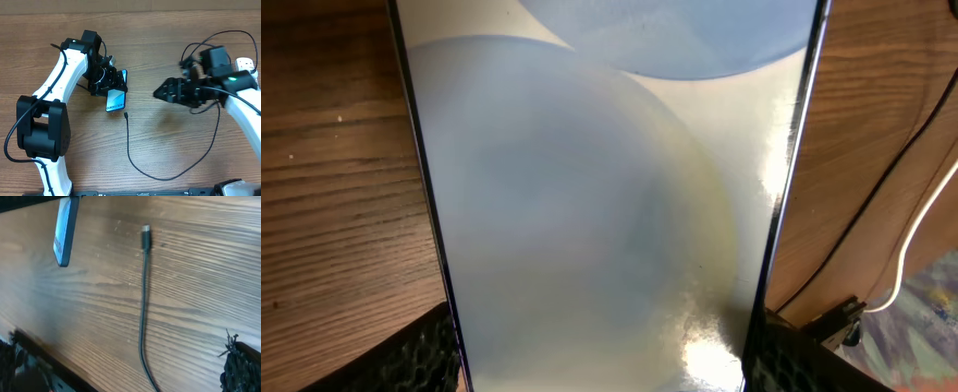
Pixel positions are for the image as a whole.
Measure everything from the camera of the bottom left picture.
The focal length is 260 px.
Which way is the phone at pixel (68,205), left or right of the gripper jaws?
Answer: Left
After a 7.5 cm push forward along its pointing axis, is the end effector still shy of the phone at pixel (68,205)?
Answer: Yes
